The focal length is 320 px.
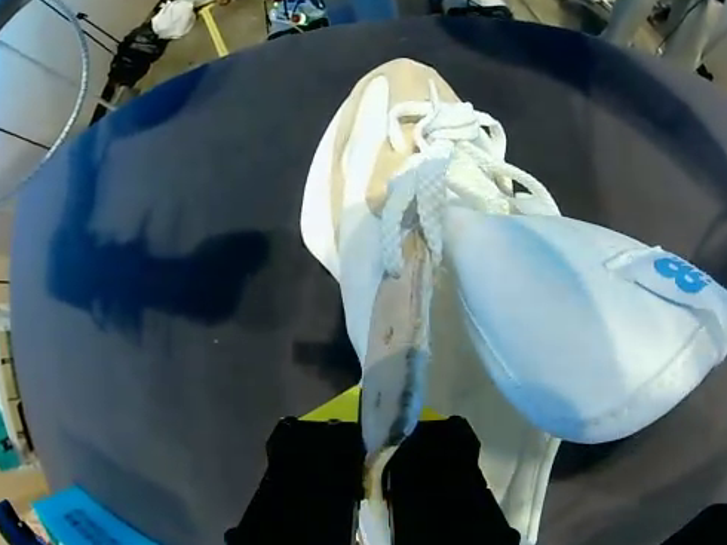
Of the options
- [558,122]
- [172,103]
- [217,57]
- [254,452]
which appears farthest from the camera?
[217,57]

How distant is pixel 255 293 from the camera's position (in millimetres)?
239

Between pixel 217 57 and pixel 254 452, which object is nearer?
pixel 254 452

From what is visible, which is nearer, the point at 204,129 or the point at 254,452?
the point at 254,452

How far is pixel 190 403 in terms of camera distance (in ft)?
0.81

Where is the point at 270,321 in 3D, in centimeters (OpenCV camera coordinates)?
(-7.2, 3.8, 23.6)

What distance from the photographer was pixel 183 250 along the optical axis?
0.26 meters

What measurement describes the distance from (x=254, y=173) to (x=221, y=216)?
0.154 ft

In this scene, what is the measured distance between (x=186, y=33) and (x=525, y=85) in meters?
2.19

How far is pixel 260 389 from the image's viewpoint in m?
0.23

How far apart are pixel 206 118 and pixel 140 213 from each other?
124 millimetres

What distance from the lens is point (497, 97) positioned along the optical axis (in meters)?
0.21

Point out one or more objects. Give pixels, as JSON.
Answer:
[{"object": "wide white tongue", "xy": [588, 334]}]

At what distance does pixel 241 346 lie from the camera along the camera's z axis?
239 mm

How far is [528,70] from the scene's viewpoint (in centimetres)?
21.0

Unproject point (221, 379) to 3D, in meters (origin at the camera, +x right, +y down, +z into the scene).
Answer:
(-0.123, 0.092, 0.241)

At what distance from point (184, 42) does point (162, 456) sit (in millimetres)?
2153

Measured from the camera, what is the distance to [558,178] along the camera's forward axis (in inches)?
7.97
